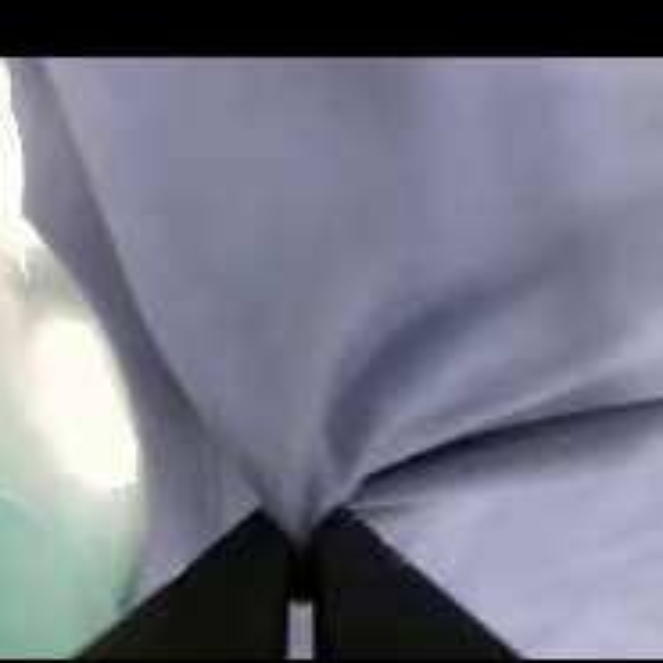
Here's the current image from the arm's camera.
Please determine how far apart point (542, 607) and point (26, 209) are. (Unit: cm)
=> Approx. 19.1 cm.
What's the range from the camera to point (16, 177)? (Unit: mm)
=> Approx. 200 mm.
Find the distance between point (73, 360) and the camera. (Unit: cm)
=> Approx. 21.6 cm.
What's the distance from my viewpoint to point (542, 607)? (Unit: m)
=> Approx. 0.267 m.
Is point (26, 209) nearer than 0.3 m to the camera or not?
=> Yes.
